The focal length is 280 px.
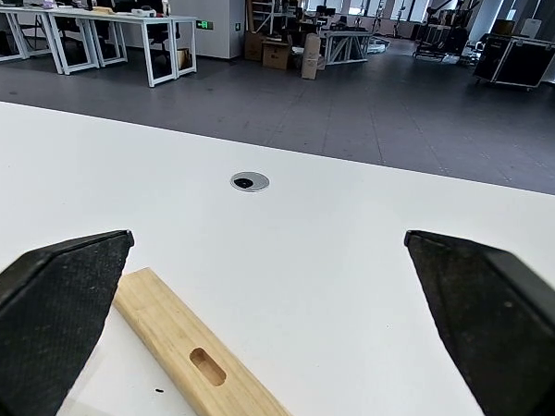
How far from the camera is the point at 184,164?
0.442 meters

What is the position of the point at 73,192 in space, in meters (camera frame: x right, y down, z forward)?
(-0.259, -0.019, 0.354)

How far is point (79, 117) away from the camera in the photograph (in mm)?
556

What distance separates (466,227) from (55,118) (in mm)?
720

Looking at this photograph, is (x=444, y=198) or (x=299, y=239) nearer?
(x=299, y=239)

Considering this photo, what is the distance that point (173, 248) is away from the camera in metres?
0.289

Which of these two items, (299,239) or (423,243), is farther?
(299,239)

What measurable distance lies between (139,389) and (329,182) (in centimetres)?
34.7

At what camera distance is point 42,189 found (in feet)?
1.167

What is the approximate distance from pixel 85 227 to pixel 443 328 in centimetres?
34.2

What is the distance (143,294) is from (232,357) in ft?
0.288

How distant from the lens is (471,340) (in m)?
0.064

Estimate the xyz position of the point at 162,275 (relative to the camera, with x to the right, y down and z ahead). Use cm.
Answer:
(-10.7, 6.4, 25.7)

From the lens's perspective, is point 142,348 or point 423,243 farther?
point 142,348

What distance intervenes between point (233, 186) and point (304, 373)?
0.265 metres

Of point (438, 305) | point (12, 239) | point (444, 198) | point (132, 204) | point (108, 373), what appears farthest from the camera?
point (444, 198)

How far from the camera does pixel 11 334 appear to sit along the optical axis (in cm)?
4.9

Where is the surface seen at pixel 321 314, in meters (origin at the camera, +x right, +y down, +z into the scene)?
(0.038, 0.092, 0.239)

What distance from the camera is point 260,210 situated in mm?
360

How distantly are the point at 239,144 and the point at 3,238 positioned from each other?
35.0 centimetres

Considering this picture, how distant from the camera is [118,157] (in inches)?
17.36

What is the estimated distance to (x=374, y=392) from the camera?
0.193 meters

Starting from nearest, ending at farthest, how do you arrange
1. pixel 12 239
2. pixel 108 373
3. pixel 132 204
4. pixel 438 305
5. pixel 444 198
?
pixel 438 305
pixel 108 373
pixel 12 239
pixel 132 204
pixel 444 198
